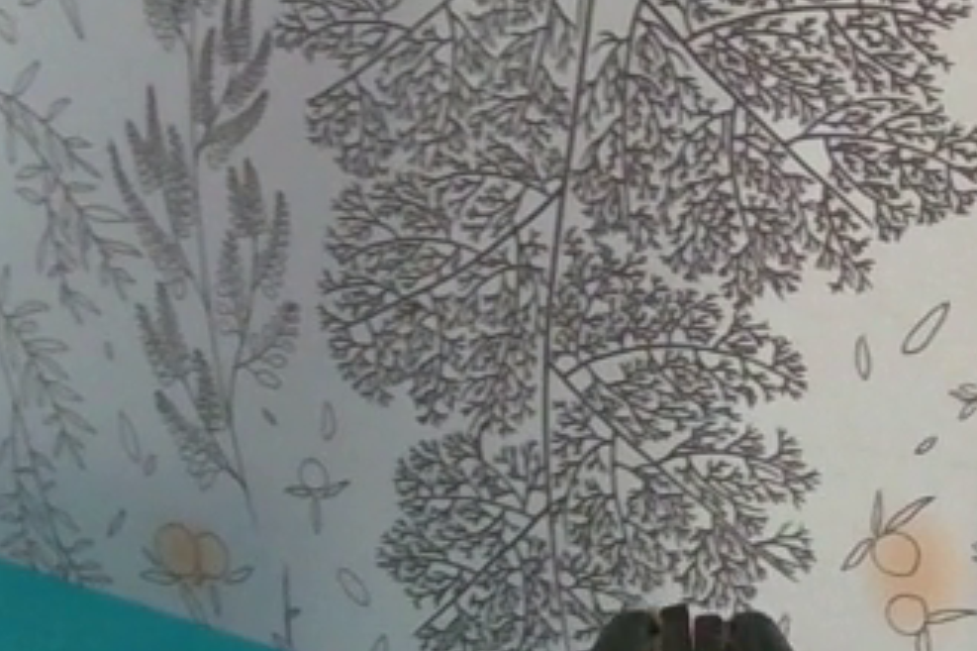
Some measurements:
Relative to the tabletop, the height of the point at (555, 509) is 0.0 cm.
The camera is 16.5 cm above the tabletop.
